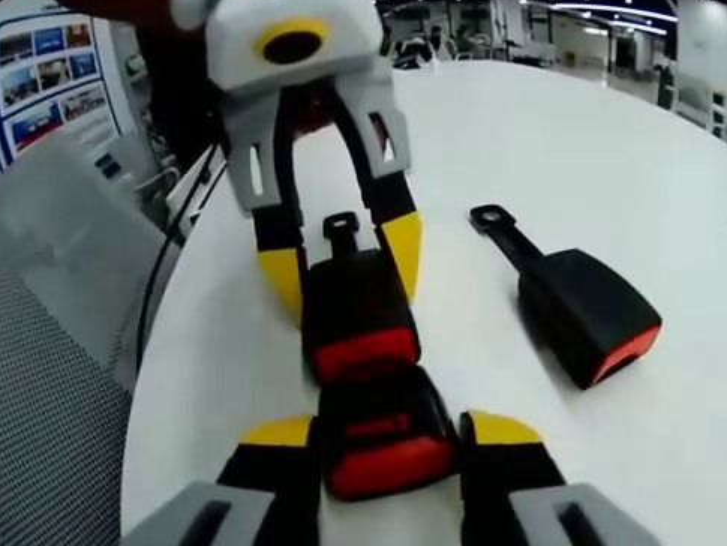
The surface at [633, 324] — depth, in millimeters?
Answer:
98
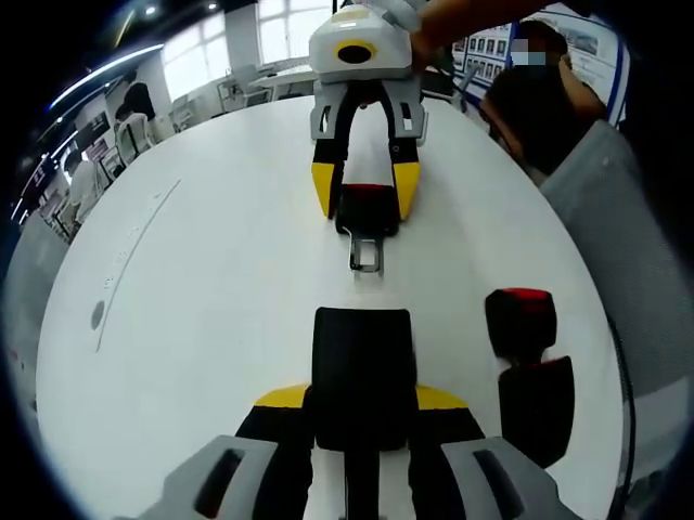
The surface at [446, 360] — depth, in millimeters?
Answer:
130
